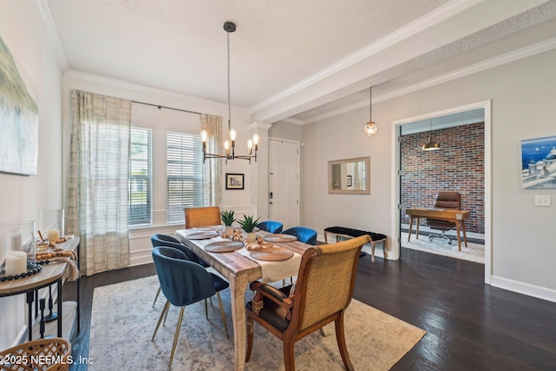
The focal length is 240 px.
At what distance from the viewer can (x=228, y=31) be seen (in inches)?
102

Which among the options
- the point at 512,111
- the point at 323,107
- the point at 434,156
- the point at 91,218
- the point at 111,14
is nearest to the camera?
the point at 111,14

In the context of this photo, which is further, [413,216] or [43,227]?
[413,216]

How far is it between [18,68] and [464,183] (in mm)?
7933

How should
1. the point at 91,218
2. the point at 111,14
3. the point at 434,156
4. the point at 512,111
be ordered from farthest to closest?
the point at 434,156, the point at 91,218, the point at 512,111, the point at 111,14

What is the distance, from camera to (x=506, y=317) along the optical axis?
2.42m

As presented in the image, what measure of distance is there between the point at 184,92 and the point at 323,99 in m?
2.47

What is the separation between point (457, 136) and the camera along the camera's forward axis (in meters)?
6.19

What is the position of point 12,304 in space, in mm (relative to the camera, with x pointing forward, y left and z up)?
(1739, 1908, -857)

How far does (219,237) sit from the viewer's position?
2756 mm

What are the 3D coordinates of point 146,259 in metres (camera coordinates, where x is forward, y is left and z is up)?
(4.13, 2.25, -1.28)

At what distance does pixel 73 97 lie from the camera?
3.50 meters

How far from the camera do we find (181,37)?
2.71 m

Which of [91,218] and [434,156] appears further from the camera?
[434,156]

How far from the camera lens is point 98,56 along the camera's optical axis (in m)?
3.13

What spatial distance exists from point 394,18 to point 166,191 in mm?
4069

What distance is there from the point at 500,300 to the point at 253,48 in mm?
4196

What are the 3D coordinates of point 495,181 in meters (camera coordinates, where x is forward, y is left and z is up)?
(3.17, -2.91, 0.05)

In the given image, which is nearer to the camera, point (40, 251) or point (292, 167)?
point (40, 251)

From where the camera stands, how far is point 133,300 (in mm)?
2840

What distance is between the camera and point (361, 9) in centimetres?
225

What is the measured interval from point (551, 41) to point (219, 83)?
13.8 feet

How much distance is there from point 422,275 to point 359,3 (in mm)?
3630
